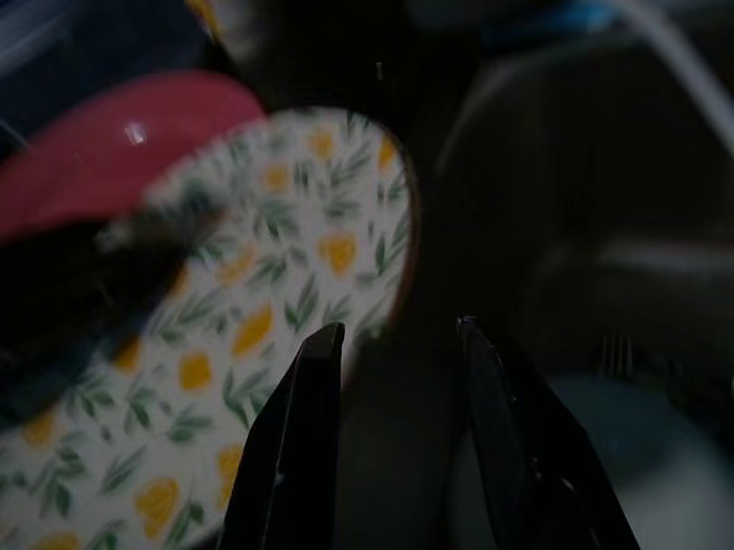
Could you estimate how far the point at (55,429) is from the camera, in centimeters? 17.0
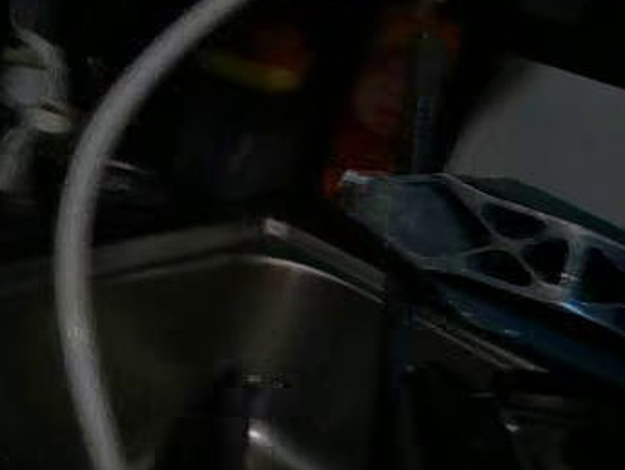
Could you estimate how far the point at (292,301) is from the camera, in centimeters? 64.2
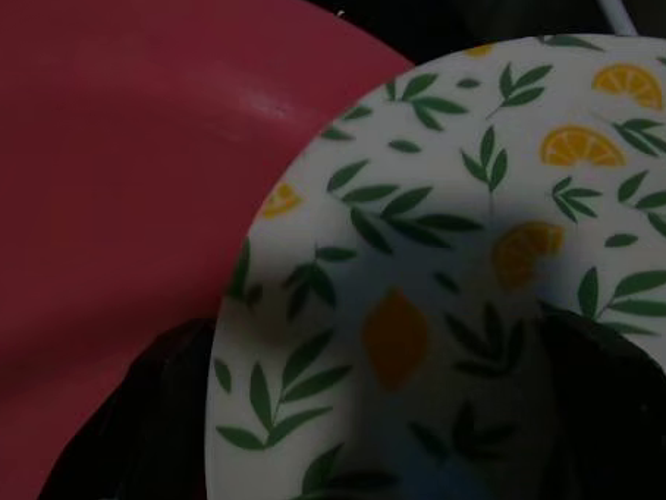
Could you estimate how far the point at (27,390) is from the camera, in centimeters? 11.2
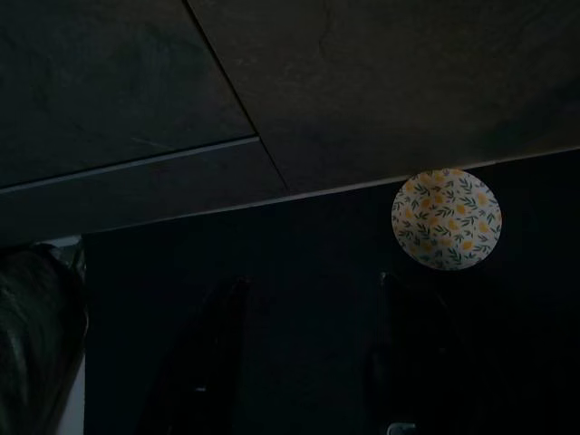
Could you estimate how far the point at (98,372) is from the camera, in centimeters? 74.0
